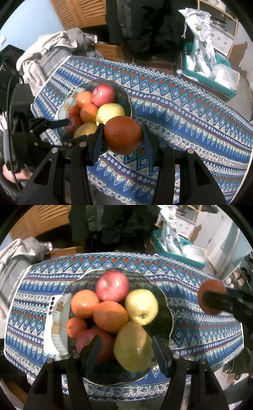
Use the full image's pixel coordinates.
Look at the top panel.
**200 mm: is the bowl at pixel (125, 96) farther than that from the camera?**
yes

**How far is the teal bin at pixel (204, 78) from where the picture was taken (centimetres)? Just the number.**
30.1

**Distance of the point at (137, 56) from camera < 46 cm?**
no

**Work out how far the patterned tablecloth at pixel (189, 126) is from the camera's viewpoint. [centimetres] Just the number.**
22.2

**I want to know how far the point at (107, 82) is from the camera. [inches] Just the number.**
11.9

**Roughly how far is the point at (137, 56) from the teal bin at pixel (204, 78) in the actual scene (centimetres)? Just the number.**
57.6

